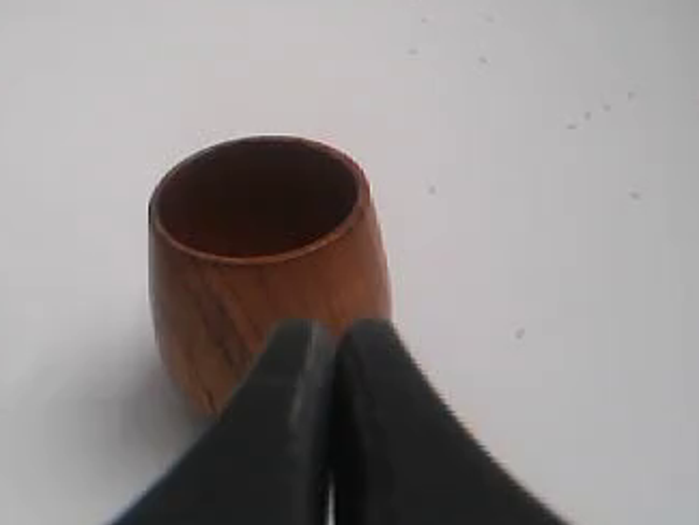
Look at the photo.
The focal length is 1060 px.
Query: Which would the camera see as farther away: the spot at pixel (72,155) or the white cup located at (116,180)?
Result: This photo doesn't show any white cup.
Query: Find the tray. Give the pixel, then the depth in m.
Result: I can't tell, because I don't see any tray.
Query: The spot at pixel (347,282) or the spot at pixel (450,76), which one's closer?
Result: That would be the spot at pixel (347,282).
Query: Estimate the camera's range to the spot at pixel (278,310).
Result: 0.300 m, roughly.
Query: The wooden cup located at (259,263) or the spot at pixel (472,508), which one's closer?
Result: I'd say the spot at pixel (472,508).
